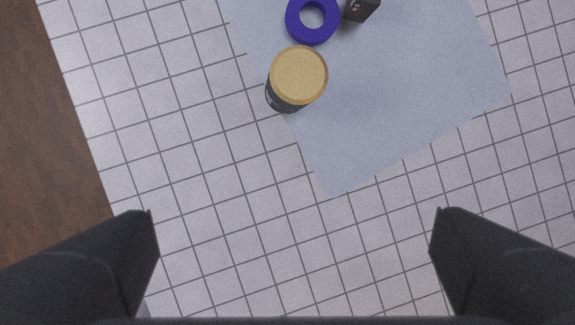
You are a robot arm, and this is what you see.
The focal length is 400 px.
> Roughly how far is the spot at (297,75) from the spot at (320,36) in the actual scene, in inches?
5.4
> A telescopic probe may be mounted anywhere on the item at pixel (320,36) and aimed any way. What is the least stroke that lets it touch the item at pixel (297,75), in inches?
1.3
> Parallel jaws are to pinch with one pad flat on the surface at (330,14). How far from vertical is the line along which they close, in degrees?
1
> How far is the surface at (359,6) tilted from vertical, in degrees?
0
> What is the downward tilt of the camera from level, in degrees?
84
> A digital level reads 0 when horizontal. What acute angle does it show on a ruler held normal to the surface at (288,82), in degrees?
90
